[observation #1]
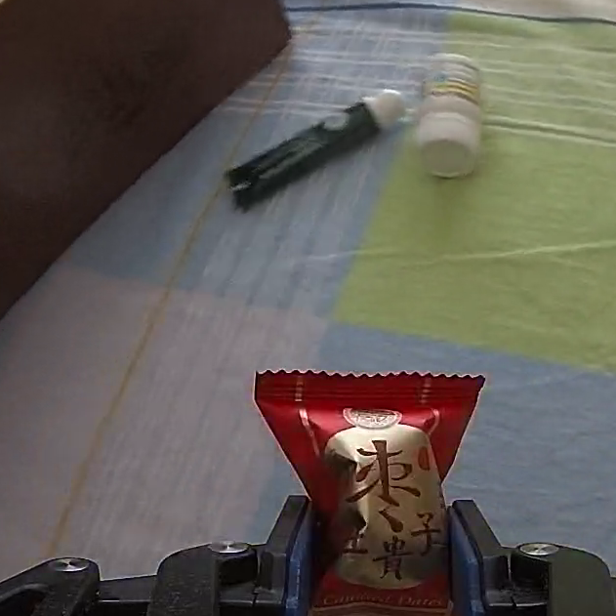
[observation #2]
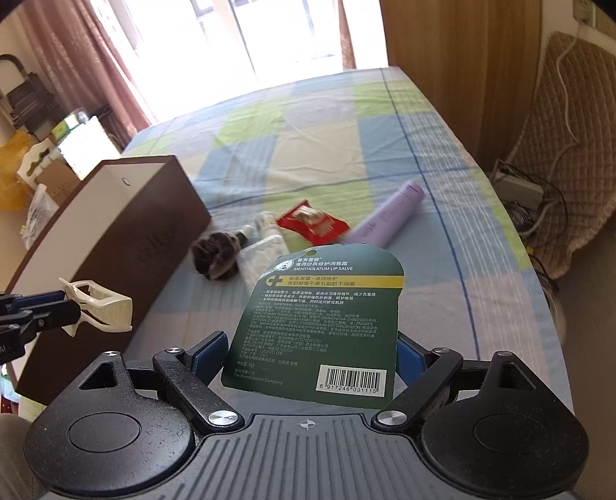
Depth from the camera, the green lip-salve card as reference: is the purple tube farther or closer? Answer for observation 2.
farther

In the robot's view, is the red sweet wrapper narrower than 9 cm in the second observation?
yep

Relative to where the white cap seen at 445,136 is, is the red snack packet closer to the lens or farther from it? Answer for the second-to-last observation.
closer

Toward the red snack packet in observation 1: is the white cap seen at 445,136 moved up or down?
down

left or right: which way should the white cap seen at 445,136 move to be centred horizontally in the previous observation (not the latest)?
left

